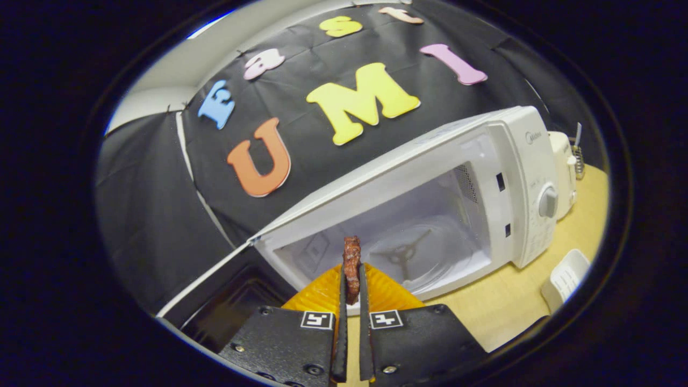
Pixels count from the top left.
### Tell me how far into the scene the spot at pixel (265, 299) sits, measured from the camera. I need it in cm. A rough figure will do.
18 cm

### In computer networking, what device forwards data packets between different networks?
A router

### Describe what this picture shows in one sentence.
A gripper with orange fingers holds a brownish-red piece of what looks like food in front of an open white microwave, with colorful letters on a black backdrop behind it.

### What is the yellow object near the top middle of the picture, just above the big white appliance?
It is a yellow letter M on the black backdrop.

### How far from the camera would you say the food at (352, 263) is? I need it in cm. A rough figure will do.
14 cm

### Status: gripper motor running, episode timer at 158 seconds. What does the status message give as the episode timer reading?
158 seconds

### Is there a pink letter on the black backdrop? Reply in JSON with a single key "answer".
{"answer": "yes"}

